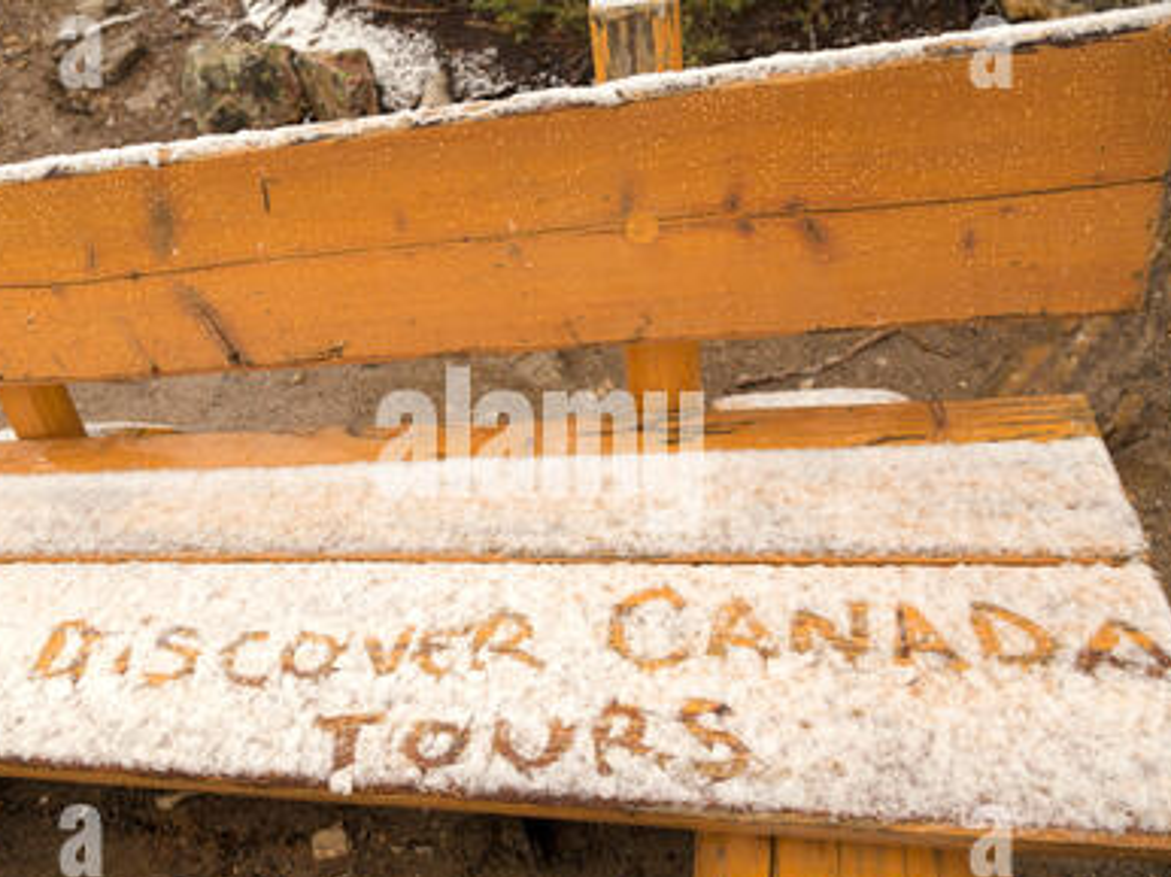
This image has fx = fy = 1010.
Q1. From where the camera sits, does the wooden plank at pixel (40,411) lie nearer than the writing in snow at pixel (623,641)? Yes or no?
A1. no

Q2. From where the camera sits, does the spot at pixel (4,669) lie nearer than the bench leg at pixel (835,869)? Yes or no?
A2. no

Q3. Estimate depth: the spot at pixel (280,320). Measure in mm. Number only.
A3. 849

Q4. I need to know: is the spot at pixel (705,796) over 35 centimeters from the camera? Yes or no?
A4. yes

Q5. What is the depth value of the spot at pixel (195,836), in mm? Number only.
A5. 1066

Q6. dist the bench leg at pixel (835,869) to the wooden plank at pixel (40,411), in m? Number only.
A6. 0.858

